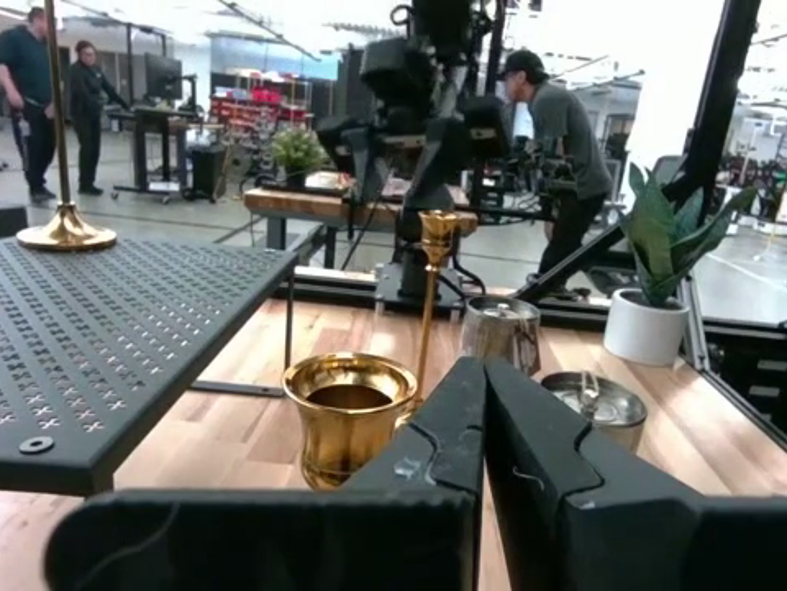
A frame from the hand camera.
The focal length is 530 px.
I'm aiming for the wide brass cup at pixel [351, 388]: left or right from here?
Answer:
left
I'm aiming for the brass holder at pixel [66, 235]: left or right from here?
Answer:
left
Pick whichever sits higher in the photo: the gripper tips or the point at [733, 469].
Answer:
the gripper tips
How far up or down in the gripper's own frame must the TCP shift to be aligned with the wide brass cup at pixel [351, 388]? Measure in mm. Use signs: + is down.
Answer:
133
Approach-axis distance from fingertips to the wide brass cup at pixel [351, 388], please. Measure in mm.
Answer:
240
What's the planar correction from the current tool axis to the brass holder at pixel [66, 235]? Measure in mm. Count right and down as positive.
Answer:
-293, 35
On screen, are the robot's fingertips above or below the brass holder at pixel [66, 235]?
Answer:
below
